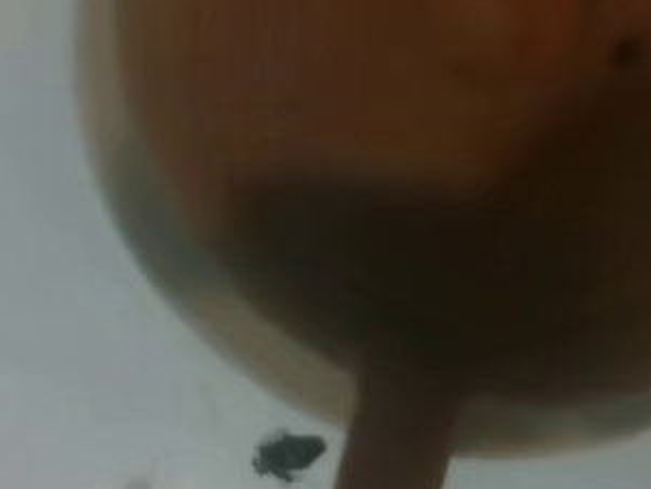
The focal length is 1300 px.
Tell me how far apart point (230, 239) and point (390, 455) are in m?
0.027

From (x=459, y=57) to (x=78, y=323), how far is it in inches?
3.76

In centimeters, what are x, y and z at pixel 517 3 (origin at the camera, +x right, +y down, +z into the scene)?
(1.7, -2.1, 11.2)

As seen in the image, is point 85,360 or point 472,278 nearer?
point 472,278

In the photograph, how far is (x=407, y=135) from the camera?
119 millimetres

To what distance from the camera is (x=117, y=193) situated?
19.0cm

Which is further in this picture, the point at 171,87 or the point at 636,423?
the point at 636,423

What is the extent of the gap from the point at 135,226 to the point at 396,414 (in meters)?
0.070

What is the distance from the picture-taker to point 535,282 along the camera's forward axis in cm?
12.4

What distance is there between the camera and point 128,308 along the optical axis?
19.1 cm

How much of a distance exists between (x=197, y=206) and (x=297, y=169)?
14mm

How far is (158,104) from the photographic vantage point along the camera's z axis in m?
0.132

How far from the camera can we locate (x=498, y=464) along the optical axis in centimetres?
18.7

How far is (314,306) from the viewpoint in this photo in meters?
0.131

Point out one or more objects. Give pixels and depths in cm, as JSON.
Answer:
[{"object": "teapot", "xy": [511, 27], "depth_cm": 11.2}]

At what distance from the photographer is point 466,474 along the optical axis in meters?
0.188

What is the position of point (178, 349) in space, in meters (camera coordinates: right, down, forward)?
(-0.021, 0.015, 0.191)
